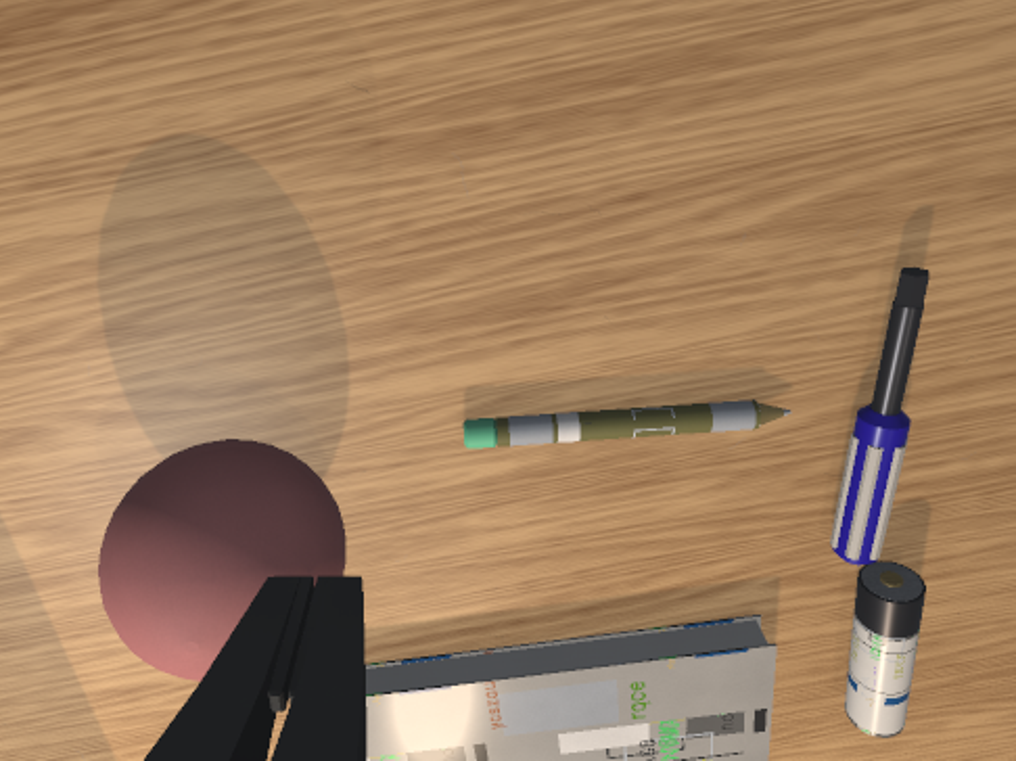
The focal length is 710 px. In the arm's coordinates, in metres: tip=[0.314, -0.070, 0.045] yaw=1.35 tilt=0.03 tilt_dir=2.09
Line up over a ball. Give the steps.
Ball: pixel (212, 546)
Where the gripper would land: (374, 338)
Offset right in the image ~ -0.036 m
Offset up in the image ~ -0.031 m
Image right, in the arm's axes = (cos(yaw), sin(yaw)) = (cos(1.35), sin(1.35)) = (0.219, 0.976)
Image up, in the arm's axes = (-sin(yaw), cos(yaw)) = (-0.976, 0.219)
Move = offset right * image right + offset up * image up = -0.036 * (0.219, 0.976) + (-0.031) * (-0.976, 0.219) = (0.022, -0.042) m
Target = tip + move = (0.314, -0.070) + (0.022, -0.042) = (0.336, -0.112) m
Distance to move = sqrt(0.022**2 + (-0.042)**2) = 0.047 m
Lined up already (within 0.02 m)? 0.047 >= 0.02, so no
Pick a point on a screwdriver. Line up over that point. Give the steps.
Screwdriver: pixel (881, 433)
Where the gripper would land: (374, 338)
Offset right in the image ~ 0.157 m
Offset up in the image ~ -0.026 m
Image right, in the arm's axes = (cos(yaw), sin(yaw)) = (cos(1.35), sin(1.35)) = (0.219, 0.976)
Image up, in the arm's axes = (-sin(yaw), cos(yaw)) = (-0.976, 0.219)
Move = offset right * image right + offset up * image up = 0.157 * (0.219, 0.976) + (-0.026) * (-0.976, 0.219) = (0.060, 0.148) m
Target = tip + move = (0.314, -0.070) + (0.060, 0.148) = (0.374, 0.078) m
Distance to move = sqrt(0.060**2 + 0.148**2) = 0.160 m
Lined up already (within 0.02 m)? 0.160 >= 0.02, so no
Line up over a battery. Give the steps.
Battery: pixel (883, 647)
Where the gripper would land: (374, 338)
Offset right in the image ~ 0.177 m
Offset up in the image ~ -0.112 m
Image right, in the arm's axes = (cos(yaw), sin(yaw)) = (cos(1.35), sin(1.35)) = (0.219, 0.976)
Image up, in the arm's axes = (-sin(yaw), cos(yaw)) = (-0.976, 0.219)
Move = offset right * image right + offset up * image up = 0.177 * (0.219, 0.976) + (-0.112) * (-0.976, 0.219) = (0.148, 0.148) m
Target = tip + move = (0.314, -0.070) + (0.148, 0.148) = (0.462, 0.078) m
Distance to move = sqrt(0.148**2 + 0.148**2) = 0.209 m
Lined up already (within 0.02 m)? 0.209 >= 0.02, so no
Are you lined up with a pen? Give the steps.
Pen: pixel (619, 423)
Where the gripper would land: (374, 338)
Offset right in the image ~ 0.075 m
Offset up in the image ~ -0.025 m
Image right, in the arm's axes = (cos(yaw), sin(yaw)) = (cos(1.35), sin(1.35)) = (0.219, 0.976)
Image up, in the arm's axes = (-sin(yaw), cos(yaw)) = (-0.976, 0.219)
Move = offset right * image right + offset up * image up = 0.075 * (0.219, 0.976) + (-0.025) * (-0.976, 0.219) = (0.041, 0.068) m
Target = tip + move = (0.314, -0.070) + (0.041, 0.068) = (0.355, -0.002) m
Distance to move = sqrt(0.041**2 + 0.068**2) = 0.079 m
Lined up (within 0.02 m)? 0.079 >= 0.02, so no
